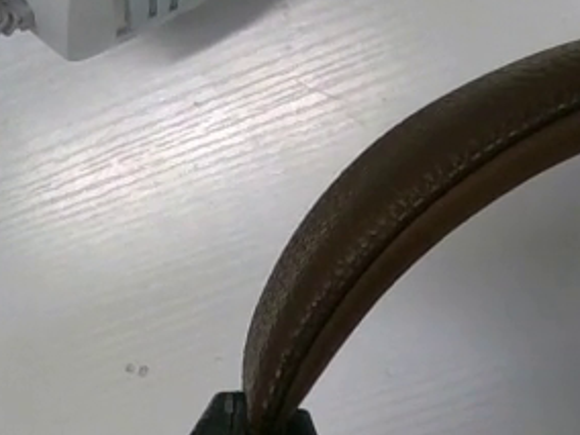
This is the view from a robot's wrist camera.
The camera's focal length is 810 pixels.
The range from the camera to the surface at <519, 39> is 268 millimetres.
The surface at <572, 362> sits 278 millimetres from the camera.
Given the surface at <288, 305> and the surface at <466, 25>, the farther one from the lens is the surface at <466, 25>.
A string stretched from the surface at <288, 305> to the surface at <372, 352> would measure 177 millimetres.
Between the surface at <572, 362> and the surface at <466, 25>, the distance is 121 millimetres.
